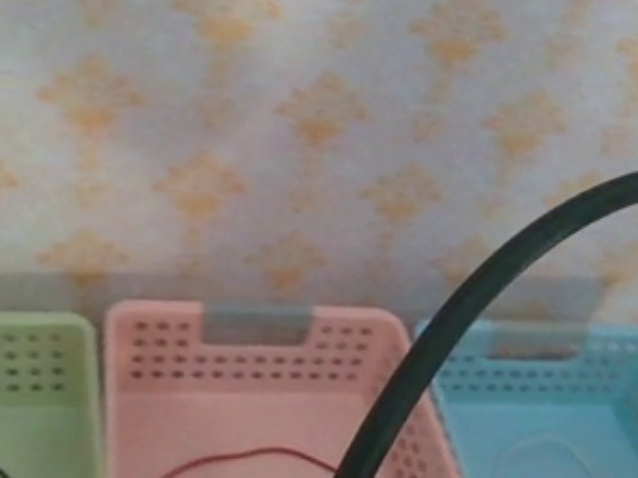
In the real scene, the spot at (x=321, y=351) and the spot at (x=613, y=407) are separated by 26.0 cm, point to point.
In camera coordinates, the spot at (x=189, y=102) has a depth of 52.0 cm.
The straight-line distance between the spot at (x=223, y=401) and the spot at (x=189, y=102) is 22.7 cm.
